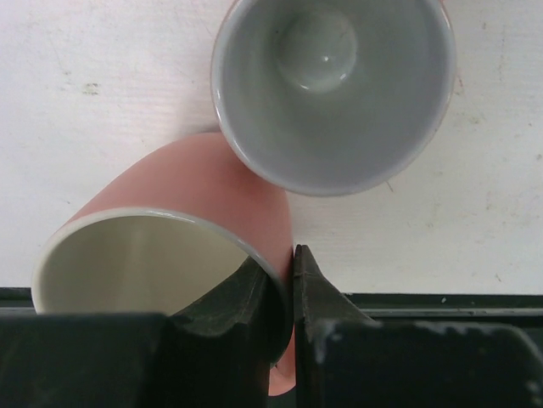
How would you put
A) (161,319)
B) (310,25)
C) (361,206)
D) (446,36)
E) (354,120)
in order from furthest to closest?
1. (361,206)
2. (310,25)
3. (354,120)
4. (446,36)
5. (161,319)

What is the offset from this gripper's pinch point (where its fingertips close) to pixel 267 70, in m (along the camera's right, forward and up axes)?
(-0.007, 0.012, 0.077)

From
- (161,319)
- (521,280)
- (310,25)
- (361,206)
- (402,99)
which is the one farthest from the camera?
(521,280)

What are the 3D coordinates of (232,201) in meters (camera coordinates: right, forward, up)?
(-0.012, 0.116, 0.001)

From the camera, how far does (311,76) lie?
0.601 ft

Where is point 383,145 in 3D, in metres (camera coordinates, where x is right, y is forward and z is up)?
(0.038, 0.122, 0.020)

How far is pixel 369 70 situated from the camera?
0.159m

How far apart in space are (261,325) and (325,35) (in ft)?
0.463

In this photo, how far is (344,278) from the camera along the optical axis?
9.91 inches

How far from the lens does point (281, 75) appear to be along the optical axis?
18.0 centimetres

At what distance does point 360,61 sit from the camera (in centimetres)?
17.0

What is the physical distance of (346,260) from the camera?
244 millimetres

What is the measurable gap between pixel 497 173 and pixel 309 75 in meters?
0.125

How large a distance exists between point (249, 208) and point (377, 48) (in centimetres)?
8.7

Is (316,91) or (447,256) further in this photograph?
(447,256)

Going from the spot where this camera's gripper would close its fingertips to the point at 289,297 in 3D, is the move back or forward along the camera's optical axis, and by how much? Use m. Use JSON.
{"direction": "back", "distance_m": 0.037}

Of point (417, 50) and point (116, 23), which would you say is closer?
point (417, 50)

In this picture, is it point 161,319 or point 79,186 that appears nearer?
point 161,319

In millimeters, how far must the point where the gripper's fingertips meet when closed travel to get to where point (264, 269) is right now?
41

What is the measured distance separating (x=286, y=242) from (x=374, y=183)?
3.7 cm

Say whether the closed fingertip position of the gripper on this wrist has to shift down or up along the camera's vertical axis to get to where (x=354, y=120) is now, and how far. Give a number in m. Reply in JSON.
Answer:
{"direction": "up", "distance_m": 0.053}

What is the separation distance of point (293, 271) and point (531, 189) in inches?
7.03

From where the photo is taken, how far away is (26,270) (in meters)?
0.261

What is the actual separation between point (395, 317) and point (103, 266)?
0.211 m

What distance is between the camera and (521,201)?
0.702 feet

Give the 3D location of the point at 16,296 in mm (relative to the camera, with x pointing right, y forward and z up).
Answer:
(-185, 278, -67)

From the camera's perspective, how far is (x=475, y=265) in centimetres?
24.1
